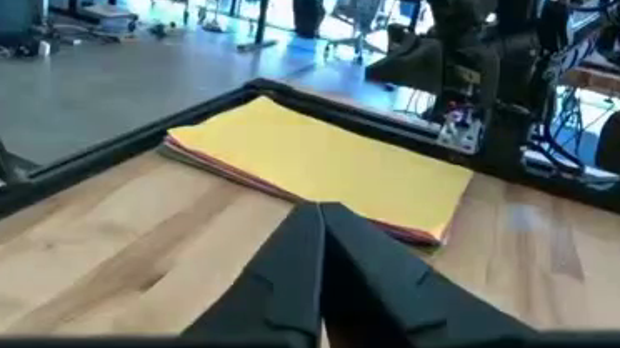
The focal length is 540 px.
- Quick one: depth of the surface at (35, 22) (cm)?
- I'd estimate 348.0 centimeters.
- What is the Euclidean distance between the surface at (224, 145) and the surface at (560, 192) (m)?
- Estimated: 0.413 meters.
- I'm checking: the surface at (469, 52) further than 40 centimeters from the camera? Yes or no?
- yes
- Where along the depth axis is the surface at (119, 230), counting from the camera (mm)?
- It's about 423 millimeters away.
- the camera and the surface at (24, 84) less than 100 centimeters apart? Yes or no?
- no
